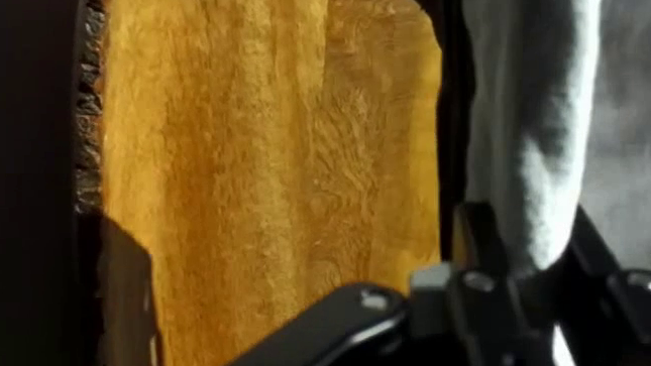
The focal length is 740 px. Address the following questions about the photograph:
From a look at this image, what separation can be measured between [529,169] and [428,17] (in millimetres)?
263

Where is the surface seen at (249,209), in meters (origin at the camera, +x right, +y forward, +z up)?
(-0.041, 0.407, -0.014)

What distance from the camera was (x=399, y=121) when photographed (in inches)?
16.19

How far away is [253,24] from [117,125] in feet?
0.27

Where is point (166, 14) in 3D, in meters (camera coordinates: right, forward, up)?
(-0.071, 0.339, 0.076)

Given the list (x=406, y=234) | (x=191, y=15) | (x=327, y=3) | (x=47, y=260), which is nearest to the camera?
(x=191, y=15)

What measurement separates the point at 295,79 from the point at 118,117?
0.09 m

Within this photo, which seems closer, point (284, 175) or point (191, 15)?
point (191, 15)

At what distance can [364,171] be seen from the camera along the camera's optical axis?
41.9cm

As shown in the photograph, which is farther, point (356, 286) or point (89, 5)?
point (89, 5)

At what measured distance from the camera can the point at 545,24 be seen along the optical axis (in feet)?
0.44

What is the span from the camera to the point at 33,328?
1.340 feet

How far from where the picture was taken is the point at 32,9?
341mm

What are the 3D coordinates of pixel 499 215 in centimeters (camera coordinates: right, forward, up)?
(3.6, 14.9, -0.7)

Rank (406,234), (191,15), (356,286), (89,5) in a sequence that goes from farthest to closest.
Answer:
(406,234)
(191,15)
(89,5)
(356,286)

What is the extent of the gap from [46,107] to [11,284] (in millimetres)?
98

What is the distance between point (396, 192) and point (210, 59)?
136 mm

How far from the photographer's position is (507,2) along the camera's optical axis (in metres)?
0.14

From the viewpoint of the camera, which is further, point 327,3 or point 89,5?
point 327,3

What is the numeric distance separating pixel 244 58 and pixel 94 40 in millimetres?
87

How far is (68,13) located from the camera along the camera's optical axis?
1.138ft

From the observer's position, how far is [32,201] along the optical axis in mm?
379

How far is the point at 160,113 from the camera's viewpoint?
1.187 ft
